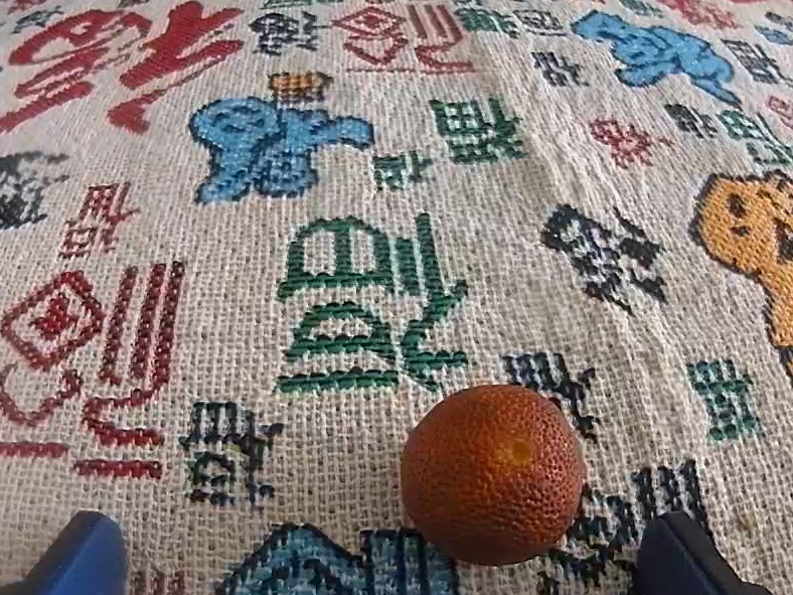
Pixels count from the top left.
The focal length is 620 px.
The physical width of the pebbled round orange fruit seen at <493, 468> comes out to thirty-one millimetres.
Looking through the camera, the pebbled round orange fruit seen at <493, 468> is about ninety-four millimetres away.
